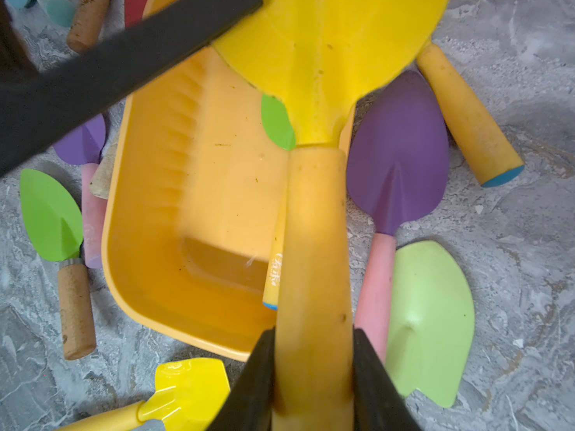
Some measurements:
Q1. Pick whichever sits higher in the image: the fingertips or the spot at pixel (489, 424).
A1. the fingertips

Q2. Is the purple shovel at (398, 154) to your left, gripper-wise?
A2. nope

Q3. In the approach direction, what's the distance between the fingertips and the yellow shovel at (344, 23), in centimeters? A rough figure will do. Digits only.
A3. 4

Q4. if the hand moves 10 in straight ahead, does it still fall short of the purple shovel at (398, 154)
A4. nope

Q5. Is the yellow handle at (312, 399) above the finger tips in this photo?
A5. nope

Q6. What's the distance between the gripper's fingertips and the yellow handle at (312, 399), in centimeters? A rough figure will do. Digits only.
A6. 3

